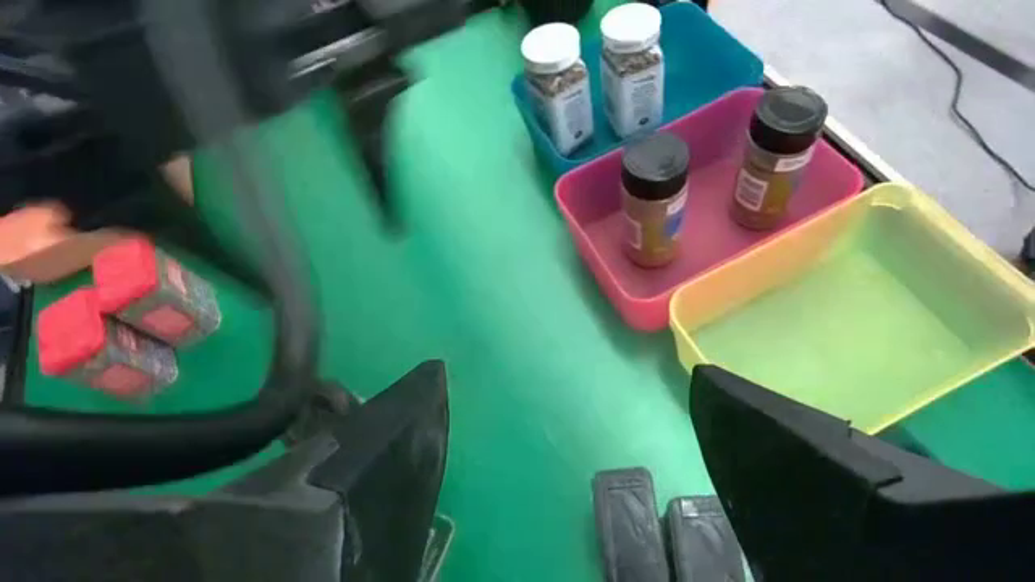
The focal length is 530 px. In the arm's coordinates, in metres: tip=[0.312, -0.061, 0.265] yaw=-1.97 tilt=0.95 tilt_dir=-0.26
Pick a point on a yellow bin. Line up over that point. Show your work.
Yellow bin: pixel (874, 307)
Going straight down, the gripper lands at: (612, 530)
Gap right in the picture ≈ 0.196 m
Gap up in the picture ≈ 0.153 m
Picture right, in the arm's axes = (cos(yaw), sin(yaw)) = (cos(-1.97), sin(-1.97)) = (-0.389, -0.921)
Picture up, in the arm's axes = (-sin(yaw), cos(yaw)) = (0.921, -0.389)
Move = gap right × picture right + gap up × picture up = 0.196 × (-0.389, -0.921) + 0.153 × (0.921, -0.389) = (0.065, -0.240) m
New position = tip + move = (0.312, -0.061) + (0.065, -0.240) = (0.377, -0.301) m
Distance to move = √(0.065² + (-0.240)²) = 0.249 m
Already lined up (within 0.02 m)? 0.249 ≥ 0.02, so no
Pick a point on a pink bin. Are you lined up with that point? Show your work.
Pink bin: pixel (712, 202)
Going straight down, the gripper lands at: (612, 530)
Gap right in the picture ≈ 0.103 m
Gap up in the picture ≈ 0.263 m
Picture right, in the arm's axes = (cos(yaw), sin(yaw)) = (cos(-1.97), sin(-1.97)) = (-0.389, -0.921)
Picture up, in the arm's axes = (-sin(yaw), cos(yaw)) = (0.921, -0.389)
Move = gap right × picture right + gap up × picture up = 0.103 × (-0.389, -0.921) + 0.263 × (0.921, -0.389) = (0.202, -0.197) m
New position = tip + move = (0.312, -0.061) + (0.202, -0.197) = (0.514, -0.258) m
Distance to move = √(0.202² + (-0.197)²) = 0.282 m
Lined up (within 0.02 m)? 0.282 ≥ 0.02, so no
